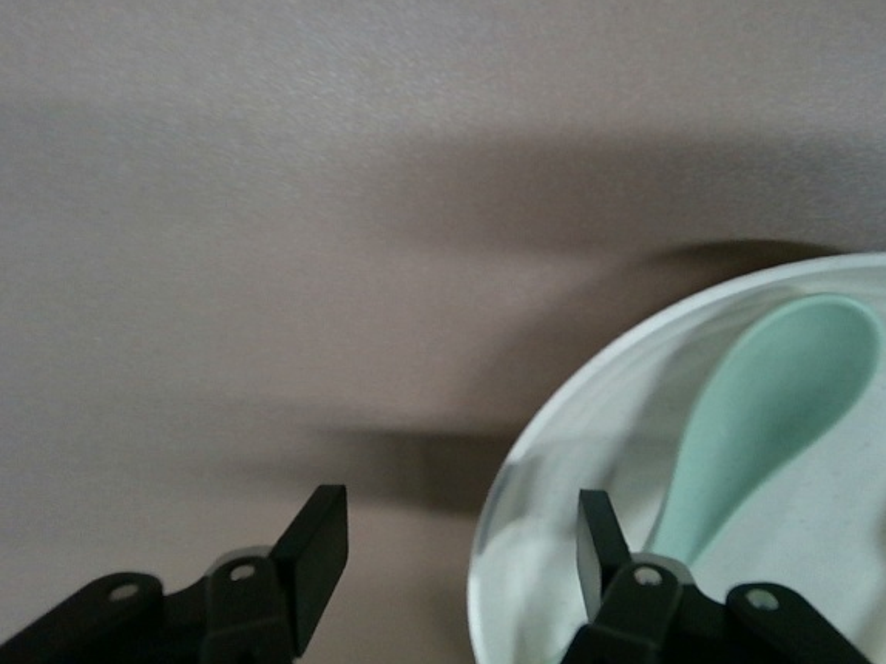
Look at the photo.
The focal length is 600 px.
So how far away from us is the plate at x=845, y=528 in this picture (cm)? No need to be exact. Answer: 18
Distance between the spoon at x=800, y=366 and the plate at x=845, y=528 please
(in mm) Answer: 59
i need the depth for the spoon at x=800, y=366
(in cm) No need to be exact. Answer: 16
